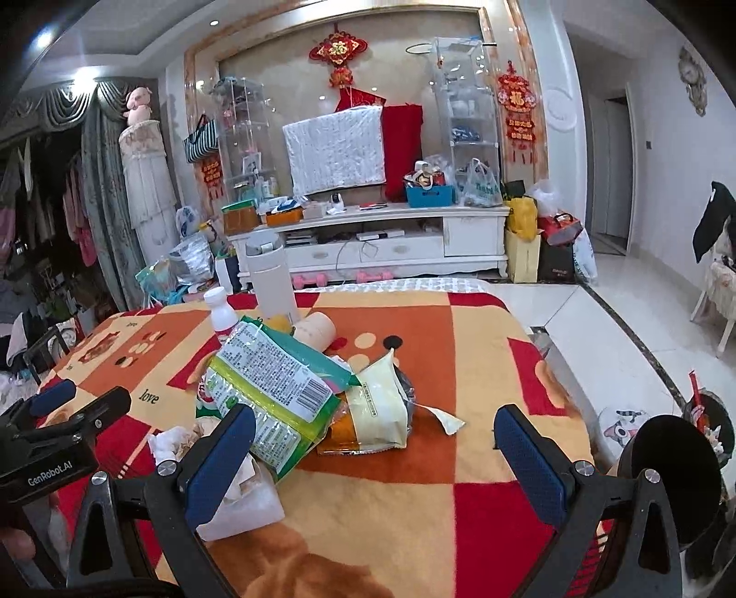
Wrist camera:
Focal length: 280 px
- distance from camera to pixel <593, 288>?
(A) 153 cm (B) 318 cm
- A
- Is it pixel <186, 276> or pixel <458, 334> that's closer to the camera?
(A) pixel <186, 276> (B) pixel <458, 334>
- B
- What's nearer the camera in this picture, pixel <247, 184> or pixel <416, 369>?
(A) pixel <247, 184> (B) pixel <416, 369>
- B
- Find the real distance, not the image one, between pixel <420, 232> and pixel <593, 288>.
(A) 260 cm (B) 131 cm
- B
